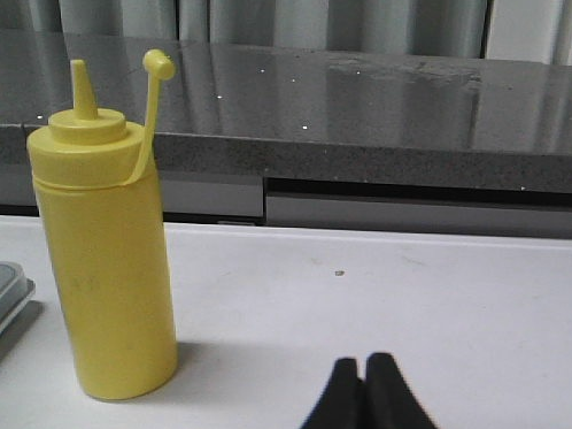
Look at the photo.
In this picture, the bottle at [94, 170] is left of the gripper or right? Answer: left
Is the bottle higher or lower than the gripper's aim point in the wrist camera, and by what distance, in centimetres? Count down as positive. Answer: -0.3
How far is it, along the gripper's heading, from the fingertips to the bottle, in centimetres? Answer: 18.9
